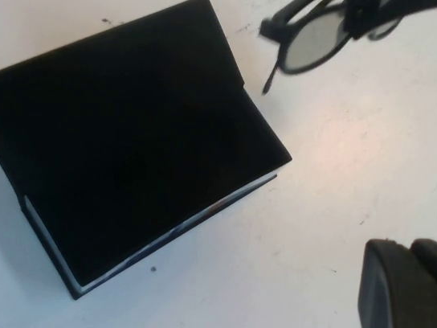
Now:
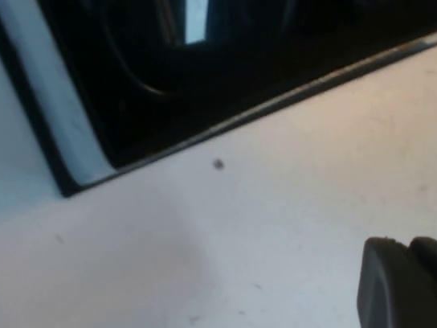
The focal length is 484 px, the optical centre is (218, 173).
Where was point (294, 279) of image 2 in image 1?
[214, 316]
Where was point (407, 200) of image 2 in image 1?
[277, 264]
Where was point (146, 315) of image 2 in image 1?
out of view
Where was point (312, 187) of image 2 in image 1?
[219, 269]
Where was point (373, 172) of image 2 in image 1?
[254, 253]
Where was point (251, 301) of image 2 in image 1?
out of view
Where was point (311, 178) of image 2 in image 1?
[217, 264]
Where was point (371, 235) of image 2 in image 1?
[256, 286]
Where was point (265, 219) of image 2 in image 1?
[194, 289]
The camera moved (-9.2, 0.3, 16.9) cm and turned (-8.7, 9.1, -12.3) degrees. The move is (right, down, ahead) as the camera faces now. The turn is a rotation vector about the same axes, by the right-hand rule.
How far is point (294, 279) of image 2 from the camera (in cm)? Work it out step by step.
In image 1: (214, 316)
Lens distortion: small
With the camera's turn undone = (214, 316) rotated by (8.7, -9.1, 12.3) degrees = (116, 229)
Disparity in x = 116 − 294 = -178 px
Pixels from centre = 116 − 218 = -102 px
Depth = (focal length × move right − pixels from centre × move ahead) / disparity = (484 × (-9.2) − (-102) × 16.9) / (-178) = (-4452.8 − (-1723.8)) / (-178) = -2729 / (-178) = 15.3 cm
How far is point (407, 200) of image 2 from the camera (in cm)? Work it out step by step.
In image 1: (277, 264)
Lens distortion: small
With the camera's turn undone = (277, 264) rotated by (8.7, -9.1, 12.3) degrees = (187, 192)
Disparity in x = 187 − 407 = -220 px
Pixels from centre = 187 − 218 = -31 px
Depth = (focal length × move right − pixels from centre × move ahead) / disparity = (484 × (-9.2) − (-31) × 16.9) / (-220) = (-4452.8 − (-523.9)) / (-220) = -3928.9 / (-220) = 17.9 cm
